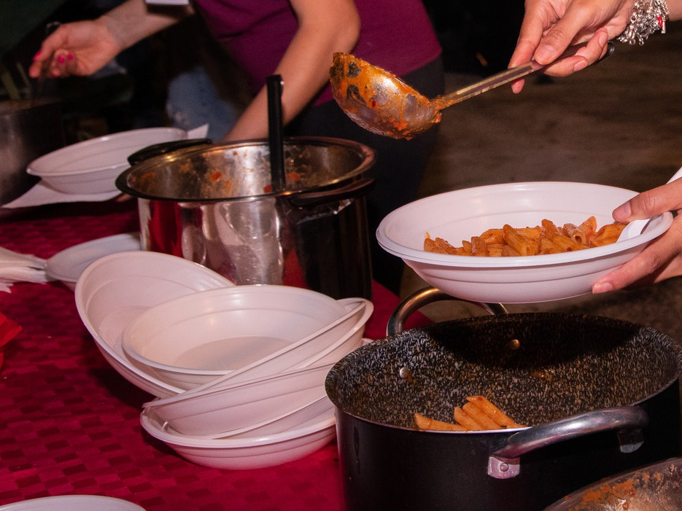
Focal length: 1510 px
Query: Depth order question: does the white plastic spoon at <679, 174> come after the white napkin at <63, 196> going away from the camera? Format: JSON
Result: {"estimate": false}
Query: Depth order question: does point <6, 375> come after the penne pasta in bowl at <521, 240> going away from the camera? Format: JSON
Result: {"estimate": true}
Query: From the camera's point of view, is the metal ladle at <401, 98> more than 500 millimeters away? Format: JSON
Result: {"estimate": true}
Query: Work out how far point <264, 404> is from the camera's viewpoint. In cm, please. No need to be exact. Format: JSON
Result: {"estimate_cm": 110}
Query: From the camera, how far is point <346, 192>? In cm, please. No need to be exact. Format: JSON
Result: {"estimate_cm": 130}
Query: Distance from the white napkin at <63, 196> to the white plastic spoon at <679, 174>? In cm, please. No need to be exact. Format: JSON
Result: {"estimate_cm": 85}
